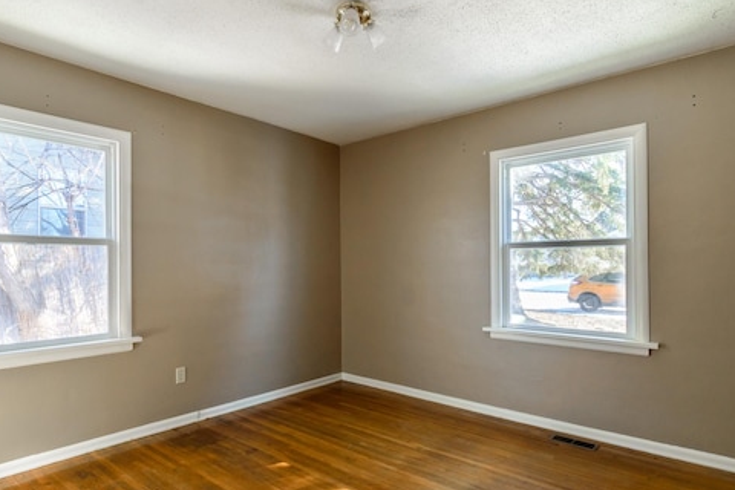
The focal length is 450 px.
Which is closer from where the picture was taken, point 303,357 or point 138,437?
point 138,437

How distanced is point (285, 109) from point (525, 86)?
1.93 m

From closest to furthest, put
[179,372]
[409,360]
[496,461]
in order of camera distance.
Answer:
[496,461]
[179,372]
[409,360]

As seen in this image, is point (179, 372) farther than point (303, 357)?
No

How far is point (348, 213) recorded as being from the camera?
16.0 feet

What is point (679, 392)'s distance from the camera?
115 inches

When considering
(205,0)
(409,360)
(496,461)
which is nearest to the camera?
(205,0)

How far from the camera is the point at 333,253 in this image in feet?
15.9

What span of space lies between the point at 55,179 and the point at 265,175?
1.71m

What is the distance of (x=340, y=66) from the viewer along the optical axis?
120 inches

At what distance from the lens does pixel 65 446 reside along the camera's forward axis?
276 centimetres

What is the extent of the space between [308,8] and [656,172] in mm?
2429

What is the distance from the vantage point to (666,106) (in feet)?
9.95

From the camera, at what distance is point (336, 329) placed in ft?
15.8

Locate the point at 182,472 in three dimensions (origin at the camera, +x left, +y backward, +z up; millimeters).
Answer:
(1128, -2623, -1390)

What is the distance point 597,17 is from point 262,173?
2.80 metres

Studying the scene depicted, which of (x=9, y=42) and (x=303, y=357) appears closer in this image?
(x=9, y=42)

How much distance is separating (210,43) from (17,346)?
2205mm

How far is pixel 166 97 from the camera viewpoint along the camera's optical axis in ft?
11.3

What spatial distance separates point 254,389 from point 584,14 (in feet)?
11.9

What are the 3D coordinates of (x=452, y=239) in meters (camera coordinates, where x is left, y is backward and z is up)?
(-0.75, -4.03, 0.04)

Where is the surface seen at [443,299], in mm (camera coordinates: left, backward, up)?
(-682, -4069, -499)

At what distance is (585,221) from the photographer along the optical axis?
3.37 m
